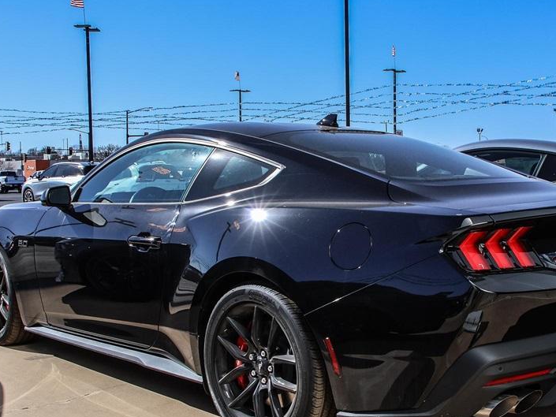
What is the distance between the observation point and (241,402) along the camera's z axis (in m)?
3.14

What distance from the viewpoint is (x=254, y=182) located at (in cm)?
329

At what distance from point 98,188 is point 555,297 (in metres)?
2.77

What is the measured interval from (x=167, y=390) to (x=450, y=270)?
209cm

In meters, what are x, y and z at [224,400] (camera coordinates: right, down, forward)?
(-0.24, 0.86, 3.18)

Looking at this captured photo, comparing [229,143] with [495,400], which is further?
[229,143]

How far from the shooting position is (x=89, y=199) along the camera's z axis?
432cm

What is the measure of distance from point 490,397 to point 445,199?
30.8 inches

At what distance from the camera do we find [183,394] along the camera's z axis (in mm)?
3881

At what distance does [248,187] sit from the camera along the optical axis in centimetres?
330

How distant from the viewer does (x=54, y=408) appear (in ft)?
12.1

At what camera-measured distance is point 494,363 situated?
2.41 metres

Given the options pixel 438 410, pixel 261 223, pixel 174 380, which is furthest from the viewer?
pixel 174 380

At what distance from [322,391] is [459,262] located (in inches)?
30.5

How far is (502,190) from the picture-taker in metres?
3.04

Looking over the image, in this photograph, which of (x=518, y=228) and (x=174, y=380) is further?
(x=174, y=380)

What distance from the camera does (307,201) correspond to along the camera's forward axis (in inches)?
118

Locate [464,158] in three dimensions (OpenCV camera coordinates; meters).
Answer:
(0.99, -0.27, 3.71)

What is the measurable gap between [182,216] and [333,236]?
0.95 metres

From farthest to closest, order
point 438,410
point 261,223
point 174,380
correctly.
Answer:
point 174,380 > point 261,223 > point 438,410

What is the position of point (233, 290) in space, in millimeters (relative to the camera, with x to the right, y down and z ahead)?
(-190, 354, 3060)

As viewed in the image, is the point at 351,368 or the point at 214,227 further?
the point at 214,227

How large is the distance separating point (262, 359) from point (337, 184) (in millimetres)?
815
